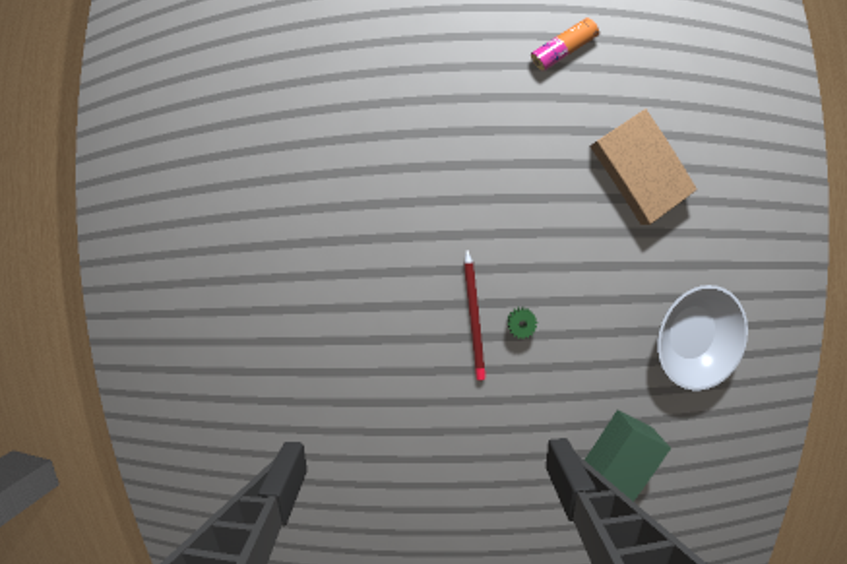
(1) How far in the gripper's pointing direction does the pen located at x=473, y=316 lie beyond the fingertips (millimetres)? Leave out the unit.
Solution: 291
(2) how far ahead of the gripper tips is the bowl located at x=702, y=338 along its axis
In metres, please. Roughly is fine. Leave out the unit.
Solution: 0.27
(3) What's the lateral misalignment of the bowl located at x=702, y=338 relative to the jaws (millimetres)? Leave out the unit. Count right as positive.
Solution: 282
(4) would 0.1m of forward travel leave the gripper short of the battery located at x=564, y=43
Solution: Yes.
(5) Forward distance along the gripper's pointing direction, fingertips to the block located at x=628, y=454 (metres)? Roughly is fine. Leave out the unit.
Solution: 0.23
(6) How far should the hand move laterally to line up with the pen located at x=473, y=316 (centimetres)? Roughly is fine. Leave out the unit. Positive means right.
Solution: 5
